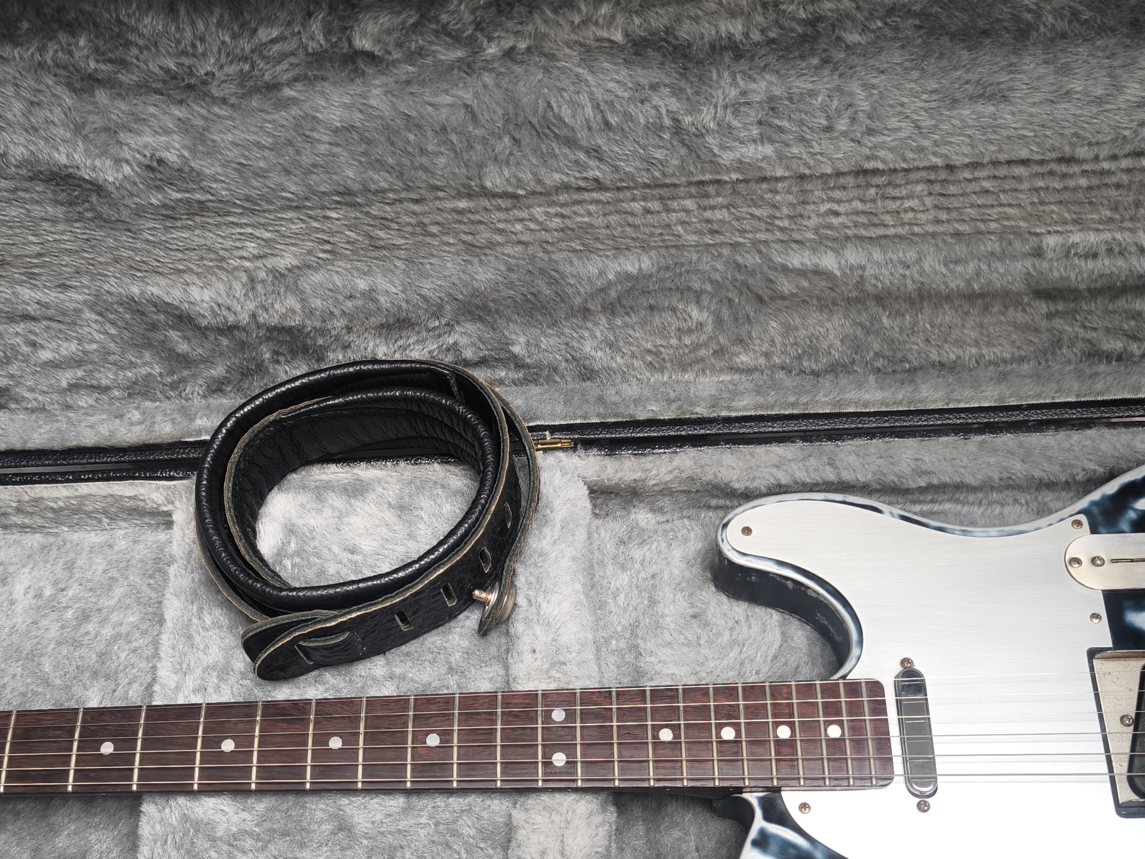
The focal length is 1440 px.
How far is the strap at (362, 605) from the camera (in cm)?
75.6
